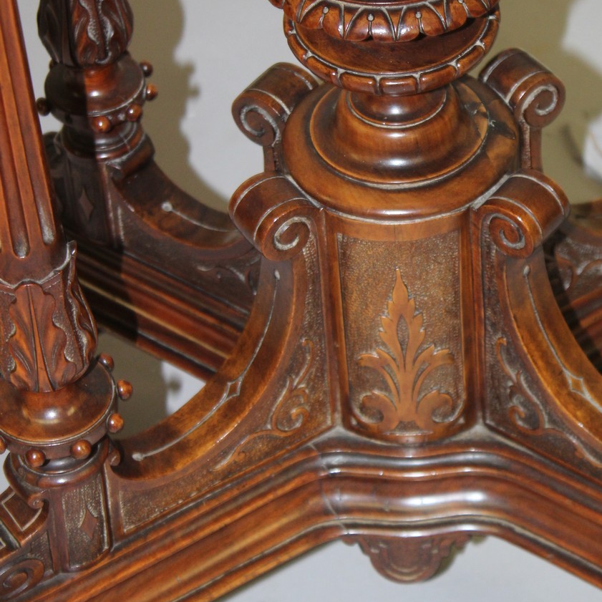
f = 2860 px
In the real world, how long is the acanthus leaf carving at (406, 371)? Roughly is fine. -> 0.1 meters
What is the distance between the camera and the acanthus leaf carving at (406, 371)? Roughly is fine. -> 1.7 meters
